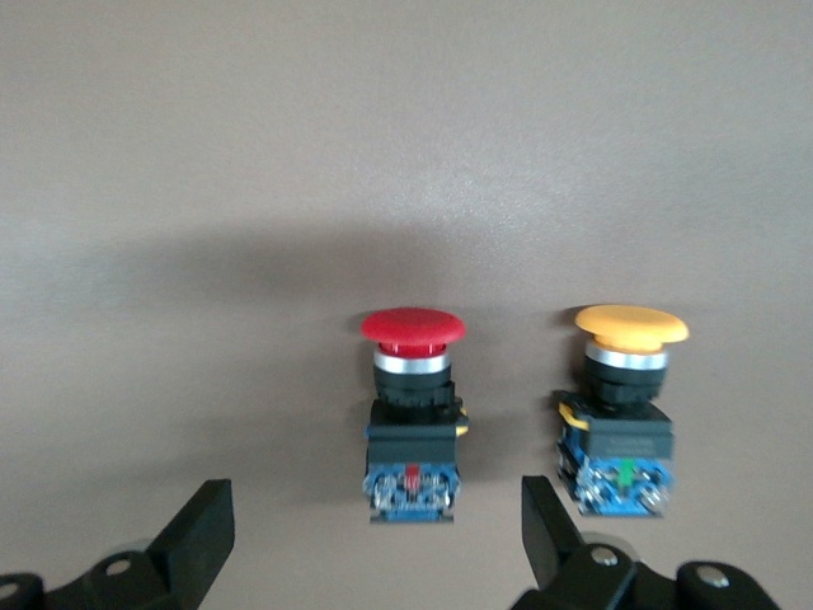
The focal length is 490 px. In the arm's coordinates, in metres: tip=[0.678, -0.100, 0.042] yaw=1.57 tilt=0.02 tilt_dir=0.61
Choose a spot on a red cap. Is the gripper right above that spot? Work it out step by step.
Red cap: pixel (404, 331)
Going straight down, the gripper lands at: (379, 462)
Gap right in the image ≈ 0.010 m
Gap up in the image ≈ 0.049 m
Image right, in the arm's axes = (cos(yaw), sin(yaw)) = (cos(1.57), sin(1.57)) = (0.001, 1.000)
Image up, in the arm's axes = (-sin(yaw), cos(yaw)) = (-1.000, 0.001)
Move = gap right × image right + gap up × image up = 0.010 × (0.001, 1.000) + 0.049 × (-1.000, 0.001) = (-0.049, 0.010) m
Goal = tip + move = (0.678, -0.100) + (-0.049, 0.010) = (0.629, -0.090) m
Length of the move = √((-0.049)² + 0.010²) = 0.050 m
Lined up (within 0.02 m)? 0.050 ≥ 0.02, so no
